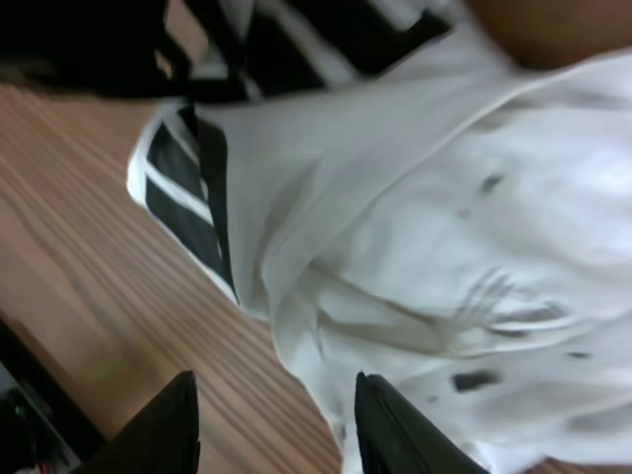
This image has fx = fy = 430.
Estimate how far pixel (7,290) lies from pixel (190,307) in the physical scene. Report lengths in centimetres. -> 23.5cm
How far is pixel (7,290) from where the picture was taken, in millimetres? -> 377mm
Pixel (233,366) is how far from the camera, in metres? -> 0.256m
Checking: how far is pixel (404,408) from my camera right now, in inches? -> 3.0in
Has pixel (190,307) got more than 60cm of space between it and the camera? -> no
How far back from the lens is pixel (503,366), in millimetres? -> 159mm
